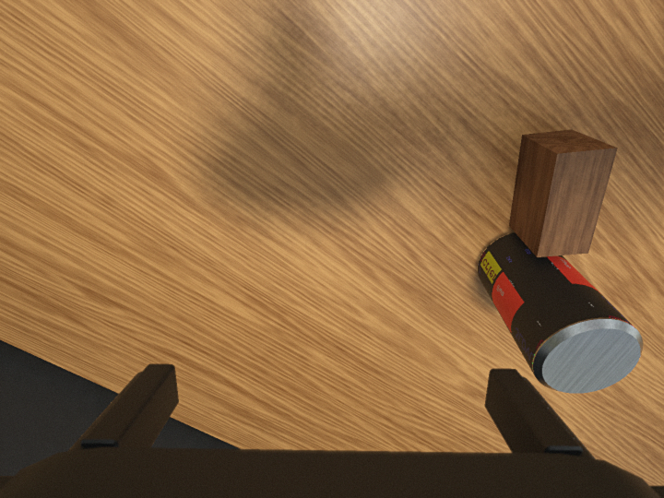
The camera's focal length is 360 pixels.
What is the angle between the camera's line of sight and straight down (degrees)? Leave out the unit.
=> 30
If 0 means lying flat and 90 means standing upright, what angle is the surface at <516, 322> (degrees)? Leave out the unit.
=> 90
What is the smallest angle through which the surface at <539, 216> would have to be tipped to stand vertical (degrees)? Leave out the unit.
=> 0
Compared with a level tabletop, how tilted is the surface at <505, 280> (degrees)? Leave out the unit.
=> 90
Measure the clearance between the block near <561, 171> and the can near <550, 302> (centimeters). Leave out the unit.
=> 0.4
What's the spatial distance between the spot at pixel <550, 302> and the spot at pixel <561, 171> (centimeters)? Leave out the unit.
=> 8.6
